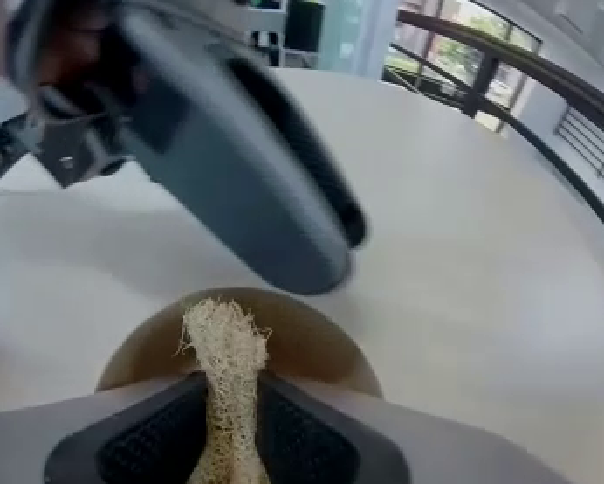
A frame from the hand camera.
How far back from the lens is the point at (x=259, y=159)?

0.070 m

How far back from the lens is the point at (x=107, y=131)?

0.085 m

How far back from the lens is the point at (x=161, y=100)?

0.063 m

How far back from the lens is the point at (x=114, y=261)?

0.177 m

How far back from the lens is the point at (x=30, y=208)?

0.187 m

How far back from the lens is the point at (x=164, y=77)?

0.058 m

